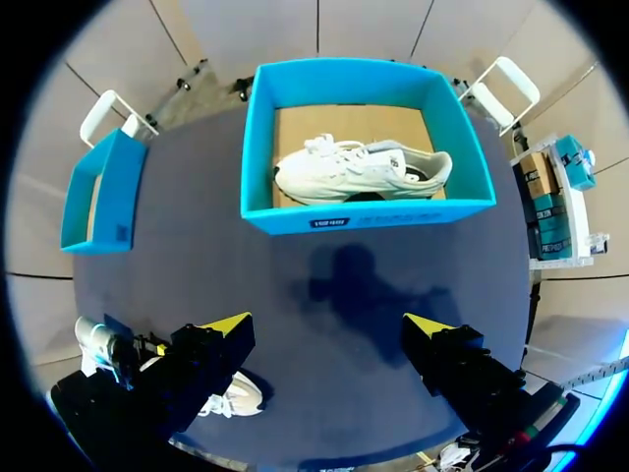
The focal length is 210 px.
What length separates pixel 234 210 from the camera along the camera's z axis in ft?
1.218

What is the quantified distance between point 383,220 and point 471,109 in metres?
2.108

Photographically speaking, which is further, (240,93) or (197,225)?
(240,93)

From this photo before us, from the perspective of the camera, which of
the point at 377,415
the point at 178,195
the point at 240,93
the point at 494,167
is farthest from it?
the point at 240,93

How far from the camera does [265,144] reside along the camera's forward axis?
1.074ft

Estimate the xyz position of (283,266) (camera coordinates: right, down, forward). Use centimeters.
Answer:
(-8.0, 4.5, 36.2)

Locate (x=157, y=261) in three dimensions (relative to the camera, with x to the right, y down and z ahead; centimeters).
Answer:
(-38.9, 4.4, 35.3)

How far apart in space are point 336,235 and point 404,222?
12.5 centimetres

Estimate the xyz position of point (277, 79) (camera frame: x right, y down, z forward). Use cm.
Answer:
(-9.8, -31.4, 30.0)

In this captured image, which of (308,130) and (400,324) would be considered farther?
(308,130)

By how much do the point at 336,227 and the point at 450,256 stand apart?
0.245 metres

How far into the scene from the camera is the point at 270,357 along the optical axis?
13.41 inches

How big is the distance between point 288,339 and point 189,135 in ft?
1.766

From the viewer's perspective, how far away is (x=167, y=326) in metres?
0.336

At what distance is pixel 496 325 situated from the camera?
35.7 cm

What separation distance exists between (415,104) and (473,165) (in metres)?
0.234

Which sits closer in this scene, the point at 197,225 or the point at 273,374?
the point at 273,374

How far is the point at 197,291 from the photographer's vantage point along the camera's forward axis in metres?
0.350

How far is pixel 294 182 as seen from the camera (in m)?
0.312

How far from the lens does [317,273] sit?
0.362 metres

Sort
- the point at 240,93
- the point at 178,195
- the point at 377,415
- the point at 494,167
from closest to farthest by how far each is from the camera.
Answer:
the point at 377,415 < the point at 178,195 < the point at 494,167 < the point at 240,93

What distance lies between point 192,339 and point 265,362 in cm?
34.2

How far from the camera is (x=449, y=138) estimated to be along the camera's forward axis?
0.327 meters
